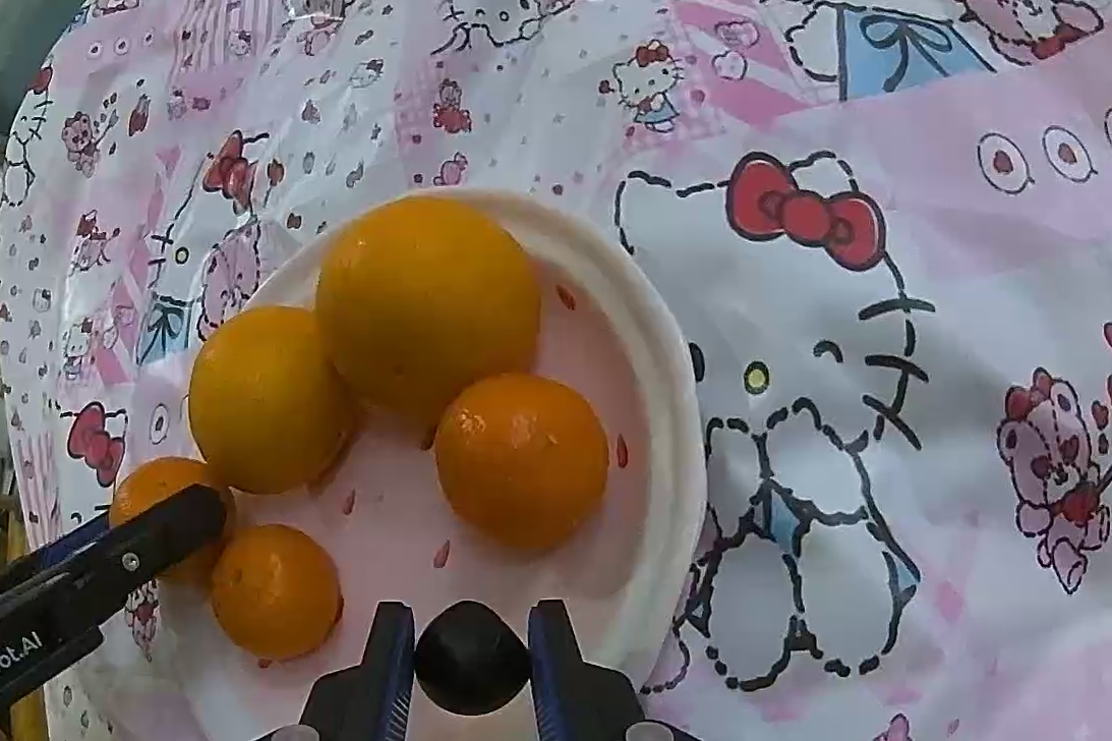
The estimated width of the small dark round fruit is 0.8 in.
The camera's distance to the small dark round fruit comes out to 4.4 in.
